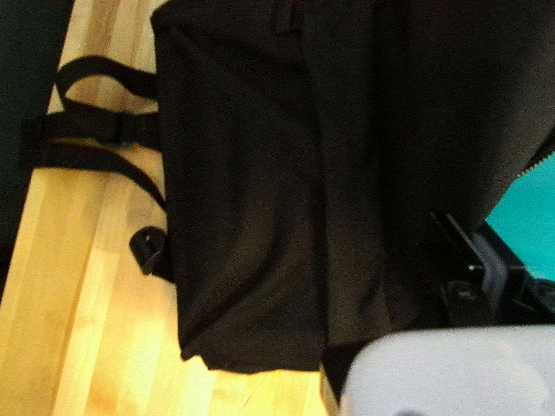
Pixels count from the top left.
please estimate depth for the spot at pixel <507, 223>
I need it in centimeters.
28.8 centimeters, roughly.
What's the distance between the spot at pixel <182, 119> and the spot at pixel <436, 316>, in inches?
Straight line: 10.8 inches.
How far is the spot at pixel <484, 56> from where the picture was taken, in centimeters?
Approximately 15.2 centimeters.
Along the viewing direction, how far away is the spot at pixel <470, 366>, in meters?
Roughly 0.072 meters.
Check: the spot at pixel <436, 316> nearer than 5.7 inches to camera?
Yes.
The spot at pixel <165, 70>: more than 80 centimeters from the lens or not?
No.
